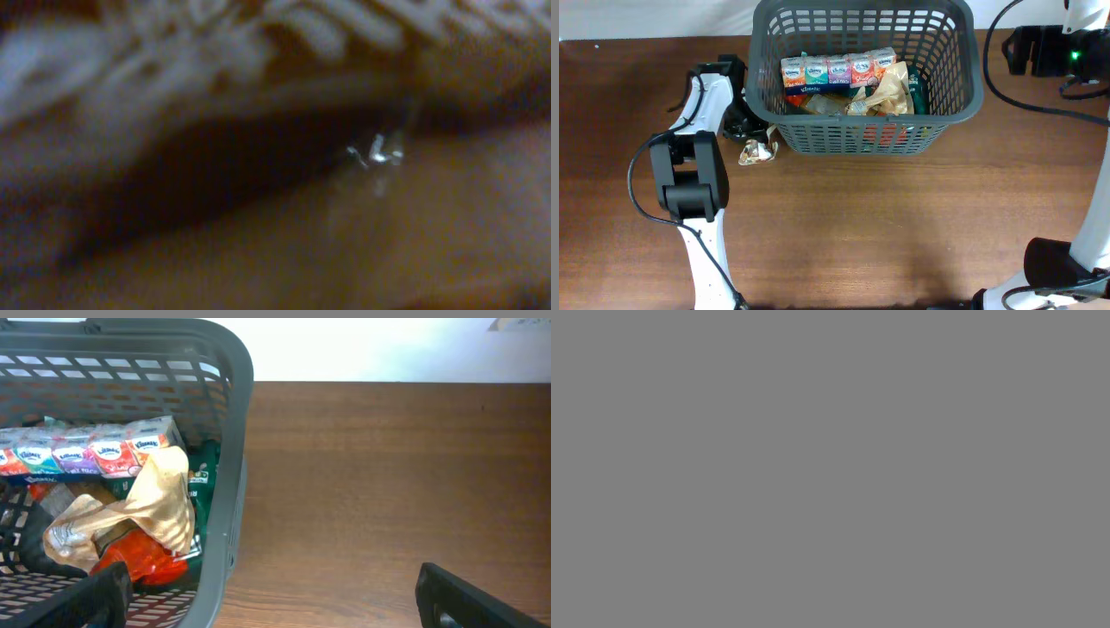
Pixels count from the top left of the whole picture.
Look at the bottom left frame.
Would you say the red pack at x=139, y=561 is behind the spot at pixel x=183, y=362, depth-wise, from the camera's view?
Yes.
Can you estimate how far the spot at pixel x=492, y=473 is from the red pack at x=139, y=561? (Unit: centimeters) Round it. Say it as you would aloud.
Fifty-eight centimetres.
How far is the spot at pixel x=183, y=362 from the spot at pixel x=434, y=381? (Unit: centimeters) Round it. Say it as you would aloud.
Forty-nine centimetres.
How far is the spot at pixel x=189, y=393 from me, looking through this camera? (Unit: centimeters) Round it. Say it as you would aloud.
Thirty-six centimetres.
